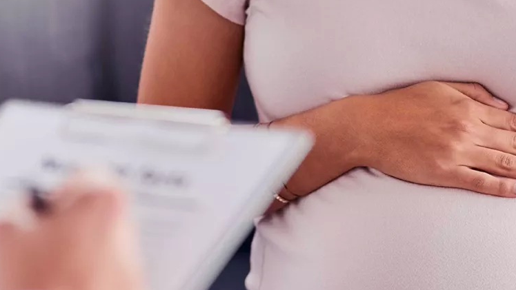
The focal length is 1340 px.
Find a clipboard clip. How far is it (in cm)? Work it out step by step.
Pixel: (143, 126)
Opposite edges: (65, 120), (227, 129)
Span in pixels = √((227 − 65)² + (129 − 120)²) = 162 px
True span ≈ 12.2 cm
Depth = focal length × true span ÷ span in pixels = 1340 × 12.2 ÷ 162 = 100.9 cm
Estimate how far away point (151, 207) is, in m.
0.960
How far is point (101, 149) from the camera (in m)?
1.003
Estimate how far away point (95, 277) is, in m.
0.926
